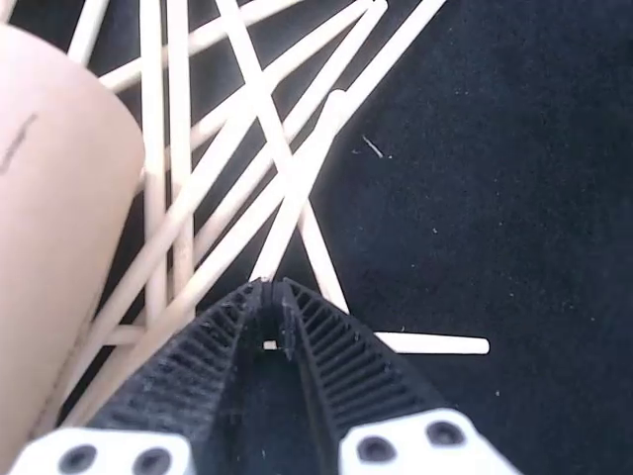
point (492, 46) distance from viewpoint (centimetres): 15.2
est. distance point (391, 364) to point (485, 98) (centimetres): 10.0
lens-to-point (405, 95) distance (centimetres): 14.9
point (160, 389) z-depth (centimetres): 9.0
